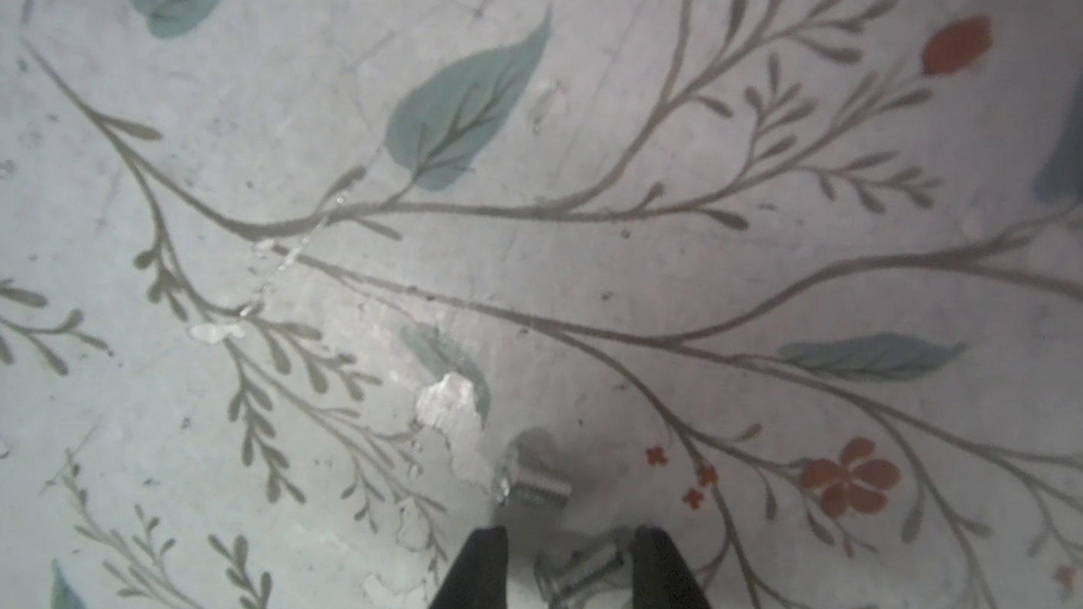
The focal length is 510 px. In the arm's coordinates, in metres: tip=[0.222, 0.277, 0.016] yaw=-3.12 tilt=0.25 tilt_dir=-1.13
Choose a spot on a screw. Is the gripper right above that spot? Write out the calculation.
Screw: at (525, 483)
Going straight down, the gripper lands at: (572, 543)
Offset right in the picture ≈ -0.008 m
Offset up in the picture ≈ 0.014 m
Picture right, in the arm's axes = (cos(yaw), sin(yaw)) = (cos(-3.12), sin(-3.12)) = (-1.000, -0.022)
Picture up, in the arm's axes = (-sin(yaw), cos(yaw)) = (0.022, -1.000)
Move = offset right × picture right + offset up × picture up = -0.008 × (-1.000, -0.022) + 0.014 × (0.022, -1.000) = (0.008, -0.014) m
Target = tip + move = (0.222, 0.277) + (0.008, -0.014) = (0.230, 0.263) m
Length of the move = √(0.008² + (-0.014)²) = 0.016 m
Lined up (within 0.02 m)? 0.016 < 0.02, so yes
